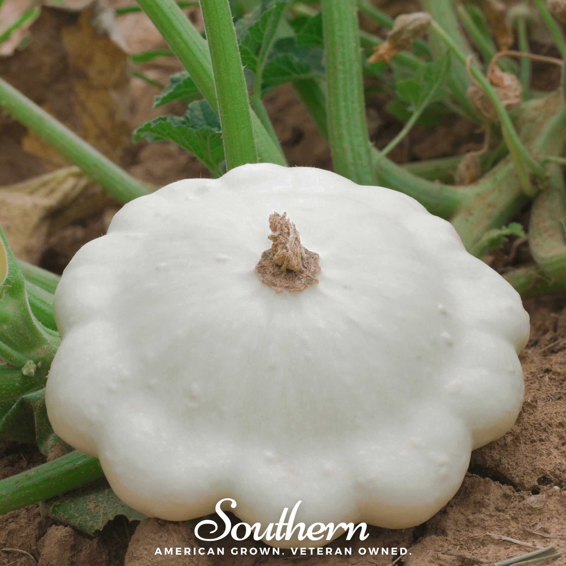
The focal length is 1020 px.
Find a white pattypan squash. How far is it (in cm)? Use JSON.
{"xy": [283, 357], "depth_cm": 38.3}
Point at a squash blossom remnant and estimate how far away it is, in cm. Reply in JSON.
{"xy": [501, 89], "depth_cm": 55.0}
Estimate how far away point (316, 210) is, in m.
0.416
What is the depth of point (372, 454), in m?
0.384
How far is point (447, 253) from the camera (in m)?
0.432
